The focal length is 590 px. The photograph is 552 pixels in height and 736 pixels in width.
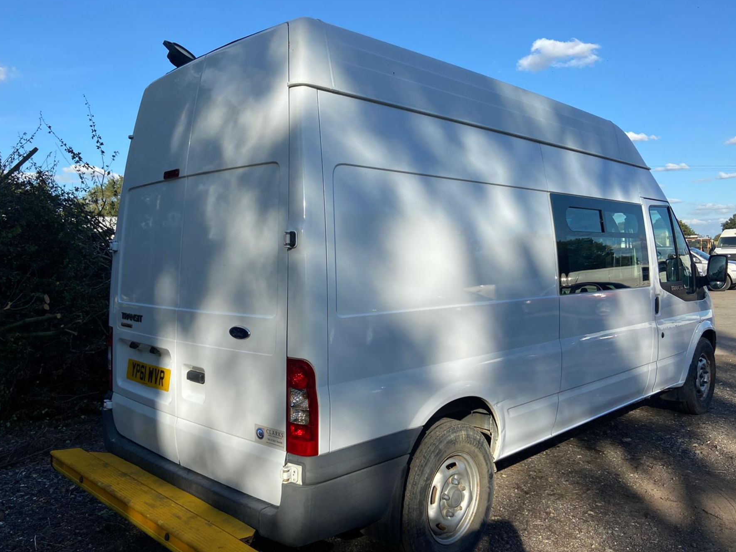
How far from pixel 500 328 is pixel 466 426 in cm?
64

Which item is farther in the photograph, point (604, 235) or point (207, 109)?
point (604, 235)

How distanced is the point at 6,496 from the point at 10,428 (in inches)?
58.3

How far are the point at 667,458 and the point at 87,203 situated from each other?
21.1ft

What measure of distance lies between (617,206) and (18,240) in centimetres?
548

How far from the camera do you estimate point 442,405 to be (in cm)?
325

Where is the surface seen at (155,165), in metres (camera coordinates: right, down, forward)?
(-1.30, -0.68, 3.65)

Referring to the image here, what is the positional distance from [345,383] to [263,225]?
86 cm

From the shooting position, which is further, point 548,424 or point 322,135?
point 548,424

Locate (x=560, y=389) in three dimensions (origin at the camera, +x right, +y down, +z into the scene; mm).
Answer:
(1374, 807, 4187)

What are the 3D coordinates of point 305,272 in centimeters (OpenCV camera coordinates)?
(-28, -1, 267)

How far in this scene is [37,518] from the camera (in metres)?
3.98

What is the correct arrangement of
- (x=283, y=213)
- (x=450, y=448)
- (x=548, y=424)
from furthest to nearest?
(x=548, y=424) → (x=450, y=448) → (x=283, y=213)

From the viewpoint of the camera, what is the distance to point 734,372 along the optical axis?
8.51 meters

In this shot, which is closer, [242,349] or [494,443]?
[242,349]

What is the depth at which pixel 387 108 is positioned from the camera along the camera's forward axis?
3182 mm

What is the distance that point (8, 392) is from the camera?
5.47 m

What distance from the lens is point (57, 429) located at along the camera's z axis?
564 centimetres

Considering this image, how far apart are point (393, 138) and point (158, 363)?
74.9 inches

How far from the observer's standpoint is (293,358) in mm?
2689

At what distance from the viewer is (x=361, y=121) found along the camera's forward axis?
3030mm

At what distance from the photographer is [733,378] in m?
8.13

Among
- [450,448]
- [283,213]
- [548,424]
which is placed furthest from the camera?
[548,424]
